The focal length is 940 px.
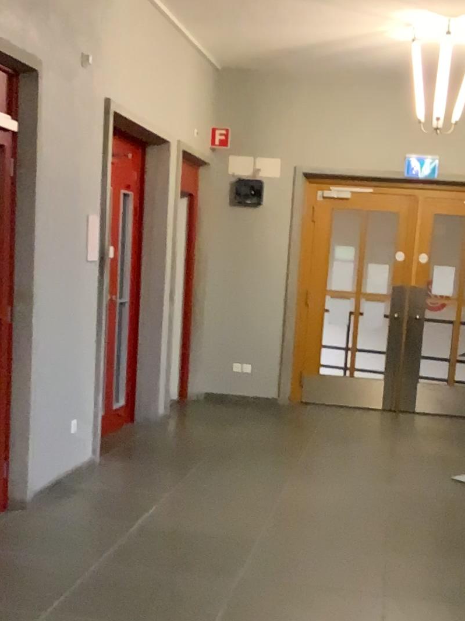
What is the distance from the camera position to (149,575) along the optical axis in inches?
168

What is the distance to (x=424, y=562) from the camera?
464 centimetres

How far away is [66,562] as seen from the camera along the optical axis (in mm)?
4375

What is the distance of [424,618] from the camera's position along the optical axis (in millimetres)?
3892
